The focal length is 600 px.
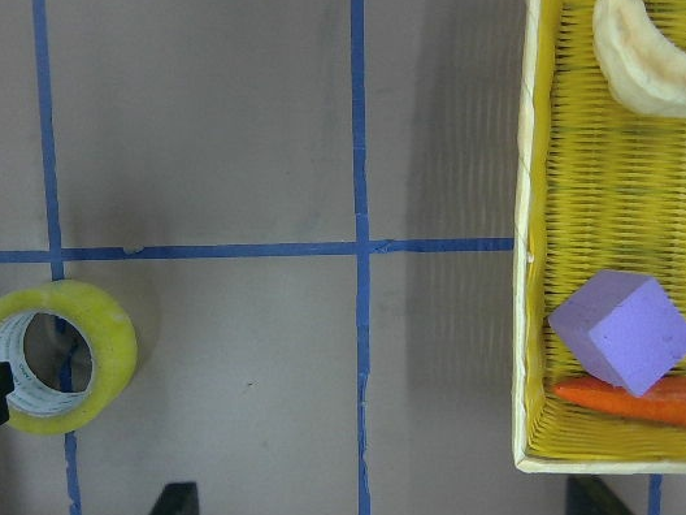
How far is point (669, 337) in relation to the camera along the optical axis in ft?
1.335

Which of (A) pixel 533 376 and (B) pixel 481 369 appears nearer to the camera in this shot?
(A) pixel 533 376

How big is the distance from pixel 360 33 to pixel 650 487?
1.409 ft

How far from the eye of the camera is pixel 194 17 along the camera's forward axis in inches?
18.14

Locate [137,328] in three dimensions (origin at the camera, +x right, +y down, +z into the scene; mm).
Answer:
(-167, 57, 485)

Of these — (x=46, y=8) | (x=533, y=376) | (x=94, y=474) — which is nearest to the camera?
(x=533, y=376)

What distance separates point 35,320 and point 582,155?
0.451m

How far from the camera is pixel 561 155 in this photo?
46.0 centimetres

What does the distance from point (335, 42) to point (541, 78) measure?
0.153 m

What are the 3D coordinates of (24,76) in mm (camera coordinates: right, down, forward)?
(-247, -141, 467)

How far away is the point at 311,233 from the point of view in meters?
0.474

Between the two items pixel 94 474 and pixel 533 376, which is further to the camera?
pixel 94 474

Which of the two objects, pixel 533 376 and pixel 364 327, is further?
pixel 364 327

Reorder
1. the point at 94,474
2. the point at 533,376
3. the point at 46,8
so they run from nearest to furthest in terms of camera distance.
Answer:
1. the point at 533,376
2. the point at 46,8
3. the point at 94,474

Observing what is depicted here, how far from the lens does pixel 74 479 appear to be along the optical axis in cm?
49.6

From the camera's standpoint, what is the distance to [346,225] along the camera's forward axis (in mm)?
473

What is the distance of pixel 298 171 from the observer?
0.470 m

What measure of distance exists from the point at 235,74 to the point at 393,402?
11.23 inches

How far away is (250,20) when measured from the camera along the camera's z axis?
1.511ft

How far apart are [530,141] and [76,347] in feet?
1.255

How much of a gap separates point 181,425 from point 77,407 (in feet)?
0.281

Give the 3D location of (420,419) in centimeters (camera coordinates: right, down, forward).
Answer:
(6.3, 13.1, 48.7)

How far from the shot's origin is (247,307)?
0.480 m
